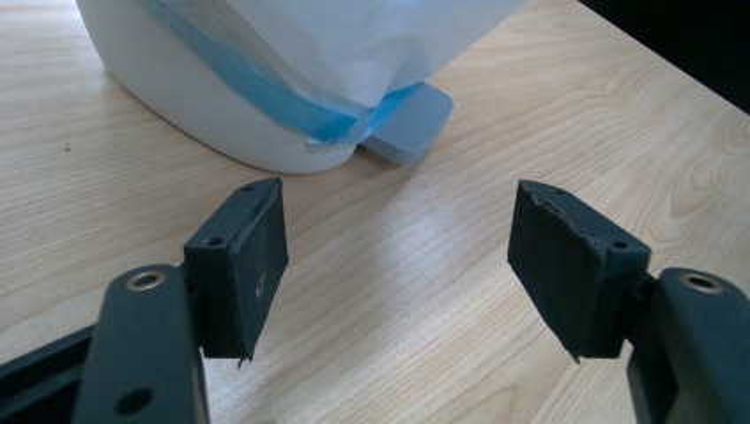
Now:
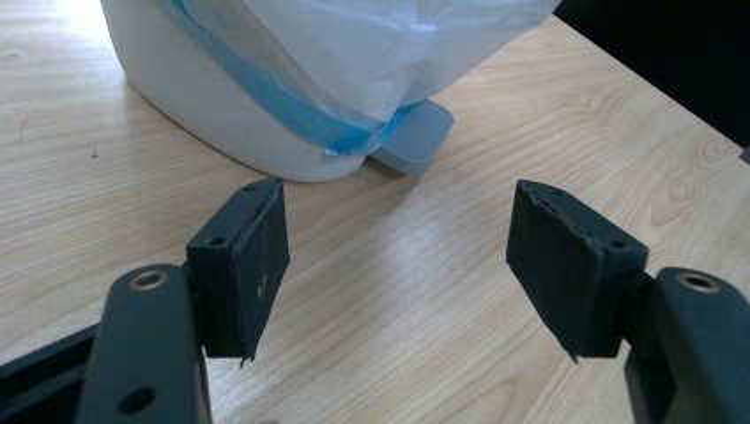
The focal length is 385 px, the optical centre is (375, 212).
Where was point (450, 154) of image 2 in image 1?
[451, 142]
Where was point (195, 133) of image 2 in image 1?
[175, 123]
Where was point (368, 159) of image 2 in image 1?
[359, 149]
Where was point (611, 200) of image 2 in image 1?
[626, 189]
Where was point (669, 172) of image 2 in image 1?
[691, 158]
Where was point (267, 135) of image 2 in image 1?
[247, 123]
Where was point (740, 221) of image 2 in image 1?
out of view
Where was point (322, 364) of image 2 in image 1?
[304, 371]
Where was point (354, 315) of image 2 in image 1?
[341, 316]
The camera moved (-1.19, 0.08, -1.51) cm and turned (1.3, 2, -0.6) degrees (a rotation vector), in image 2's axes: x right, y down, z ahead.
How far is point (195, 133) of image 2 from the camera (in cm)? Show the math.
In image 1: (175, 123)
Lens distortion: small
Without the rotation = (175, 123) rotated by (-1.3, -2, 0.6) degrees = (160, 128)
Parallax in x = 160 - 195 = -35 px
Pixels from centre = 160 - 375 = -215 px
Depth = (focal length × move right - pixels from centre × move ahead) / parallax = (385 × (-1.19) - (-215) × (-1.51)) / (-35) = (-458.15 - 324.65) / (-35) = -782.8 / (-35) = 22.4 cm
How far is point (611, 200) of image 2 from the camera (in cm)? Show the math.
In image 1: (626, 189)
Lens distortion: small
Without the rotation = (626, 189) rotated by (-1.3, -2, 0.6) degrees = (607, 201)
Parallax in x = 607 - 611 = -4 px, too small to triangulate
Depth ≈ 31.2 cm
